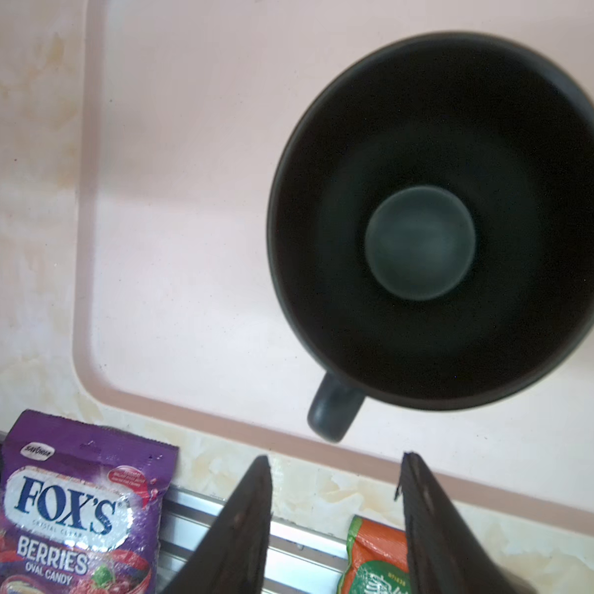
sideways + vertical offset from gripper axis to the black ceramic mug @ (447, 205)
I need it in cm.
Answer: right 6 cm; up 5 cm
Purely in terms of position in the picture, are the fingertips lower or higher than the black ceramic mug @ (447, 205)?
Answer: lower
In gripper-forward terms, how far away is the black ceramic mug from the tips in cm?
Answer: 10 cm
